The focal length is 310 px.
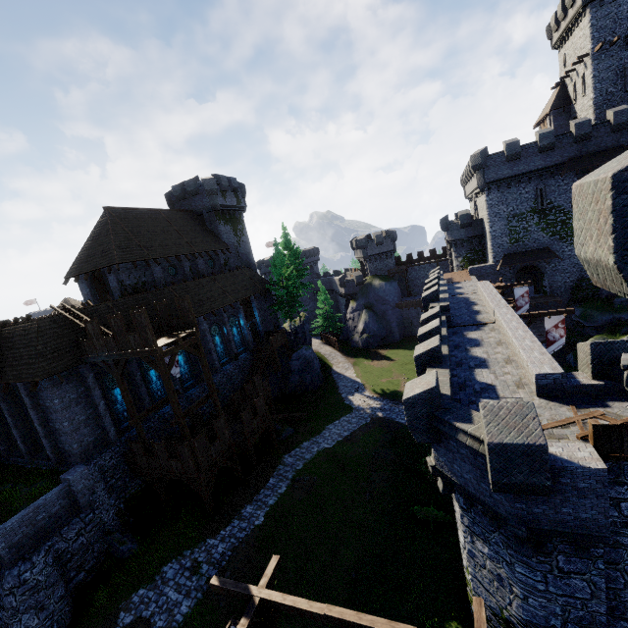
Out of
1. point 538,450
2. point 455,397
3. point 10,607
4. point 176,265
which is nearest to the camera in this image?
point 538,450

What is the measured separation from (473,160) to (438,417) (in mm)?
35231

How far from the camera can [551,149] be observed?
108ft

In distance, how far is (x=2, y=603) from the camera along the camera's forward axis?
1469 centimetres

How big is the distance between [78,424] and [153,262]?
15181mm

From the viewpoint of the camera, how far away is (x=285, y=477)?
2256 centimetres

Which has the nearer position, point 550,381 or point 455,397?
point 550,381

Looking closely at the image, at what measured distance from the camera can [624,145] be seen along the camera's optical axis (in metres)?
30.7

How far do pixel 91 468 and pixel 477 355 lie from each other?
2345 cm

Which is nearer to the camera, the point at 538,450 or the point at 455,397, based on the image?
the point at 538,450

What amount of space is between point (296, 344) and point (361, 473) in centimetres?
2274

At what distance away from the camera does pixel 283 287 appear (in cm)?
3894

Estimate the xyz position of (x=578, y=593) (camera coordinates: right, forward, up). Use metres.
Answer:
(8.10, 9.62, -8.55)

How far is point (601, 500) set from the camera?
8.20m

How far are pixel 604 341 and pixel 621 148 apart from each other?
108 feet

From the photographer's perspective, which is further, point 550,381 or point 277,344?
point 277,344

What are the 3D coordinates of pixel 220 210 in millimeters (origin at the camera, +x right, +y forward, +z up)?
(-11583, 38812, 12796)

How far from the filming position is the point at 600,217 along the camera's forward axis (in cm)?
449

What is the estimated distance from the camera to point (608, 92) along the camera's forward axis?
34500 millimetres

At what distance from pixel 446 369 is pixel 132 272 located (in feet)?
85.9

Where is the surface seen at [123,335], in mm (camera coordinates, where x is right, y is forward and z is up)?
(-10656, 17531, -1178)

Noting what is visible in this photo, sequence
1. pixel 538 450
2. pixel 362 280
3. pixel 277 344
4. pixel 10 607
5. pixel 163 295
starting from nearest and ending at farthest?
1. pixel 538 450
2. pixel 10 607
3. pixel 163 295
4. pixel 277 344
5. pixel 362 280

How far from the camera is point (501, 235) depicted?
121 feet
